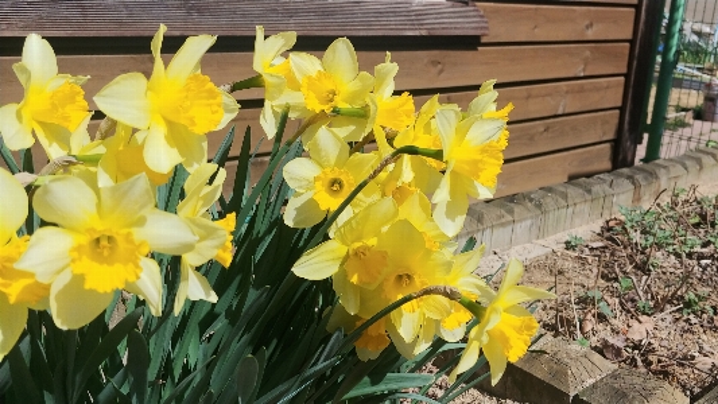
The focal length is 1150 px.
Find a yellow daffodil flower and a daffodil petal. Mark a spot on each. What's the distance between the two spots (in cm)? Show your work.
Yellow daffodil flower: at (100, 245), depth ≈ 60.3 cm
Daffodil petal: at (66, 202), depth ≈ 60.3 cm
Offset across the image ≈ 2.9 cm
Depth offset = 60.3 - 60.3 = 0.0 cm
Total distance = √(offset across the image² + depth offset²) = √(2.9² + 0.0²) = 2.9 cm
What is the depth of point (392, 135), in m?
0.814
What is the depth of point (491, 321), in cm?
72.6
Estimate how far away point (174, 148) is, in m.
0.671
